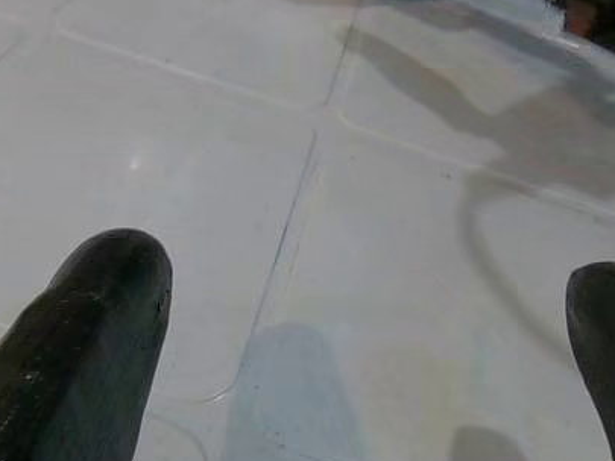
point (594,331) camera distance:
91 mm
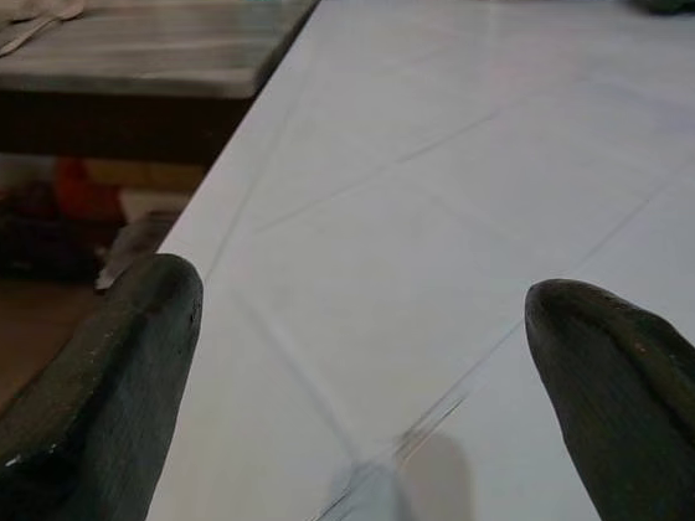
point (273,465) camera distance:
144 mm
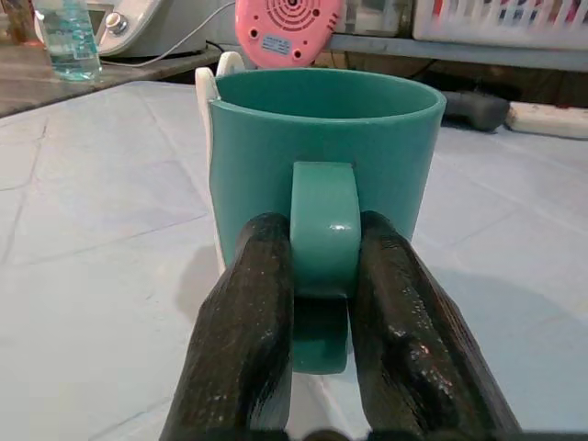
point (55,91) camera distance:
487 mm
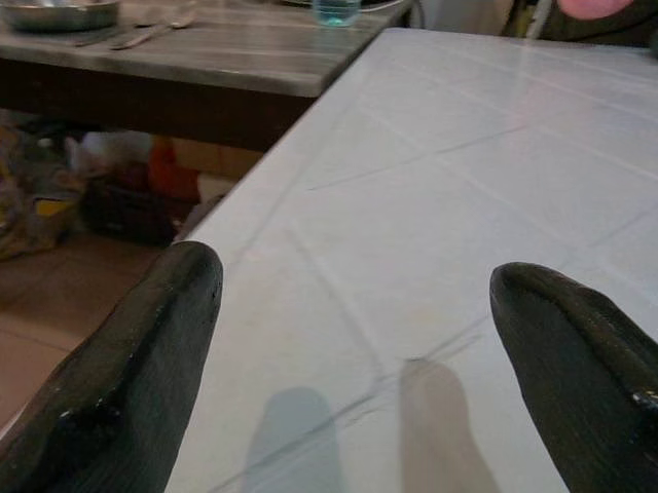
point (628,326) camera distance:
69 mm
